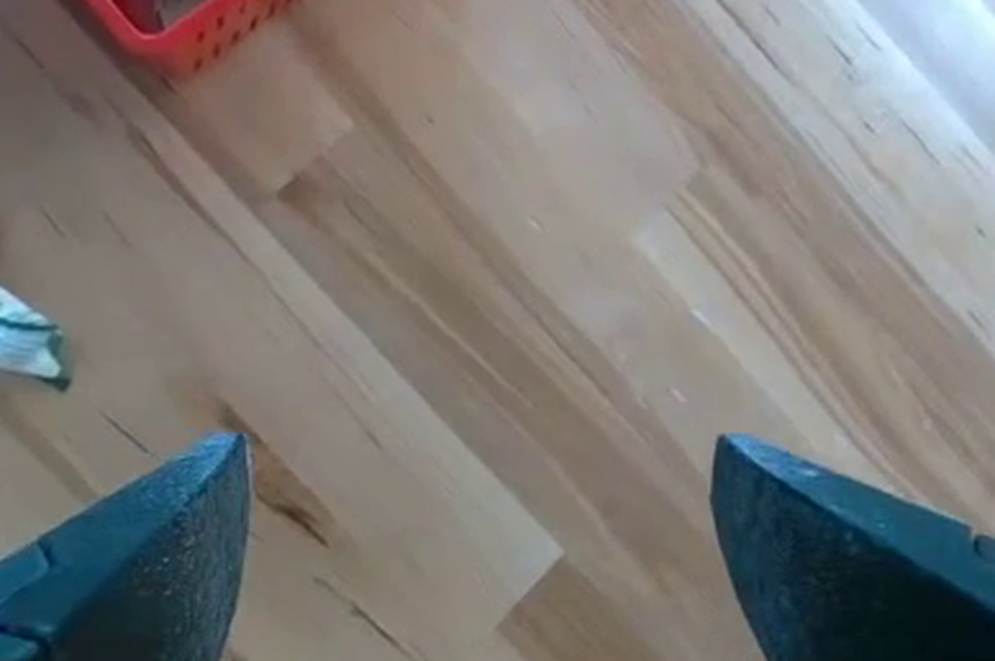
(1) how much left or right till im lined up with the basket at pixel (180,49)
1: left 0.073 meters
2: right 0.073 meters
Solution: 1
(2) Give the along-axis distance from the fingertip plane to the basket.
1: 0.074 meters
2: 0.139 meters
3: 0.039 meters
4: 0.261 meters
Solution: 2
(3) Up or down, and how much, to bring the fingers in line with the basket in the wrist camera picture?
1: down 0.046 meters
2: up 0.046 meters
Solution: 2
